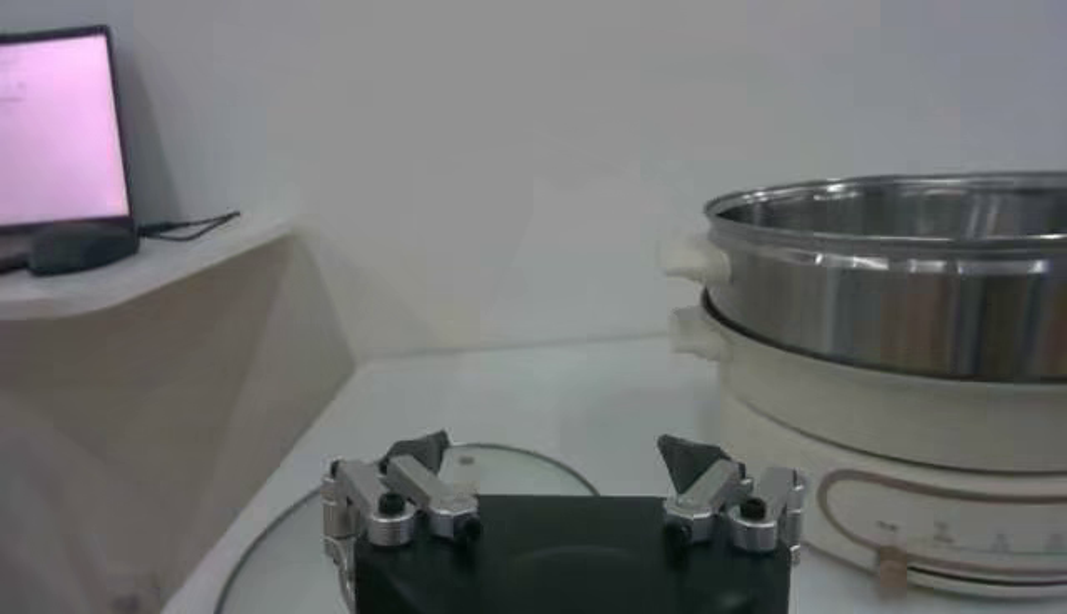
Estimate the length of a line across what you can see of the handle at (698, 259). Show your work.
Actual size ≈ 4.9 cm
Edge pixels: (657, 259), (727, 259)
Apparent size = 727 - 657 = 70 px
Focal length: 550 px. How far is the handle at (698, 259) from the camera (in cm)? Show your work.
Distance from the camera = focal length * actual size / apparent size = 550 * 4.9 / 70 = 38.5 cm
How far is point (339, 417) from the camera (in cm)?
62.9
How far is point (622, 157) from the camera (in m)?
0.688
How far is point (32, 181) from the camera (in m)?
0.670
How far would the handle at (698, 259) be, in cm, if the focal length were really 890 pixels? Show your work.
Distance from the camera = focal length * actual size / apparent size = 890 * 4.9 / 70 = 62.3 cm
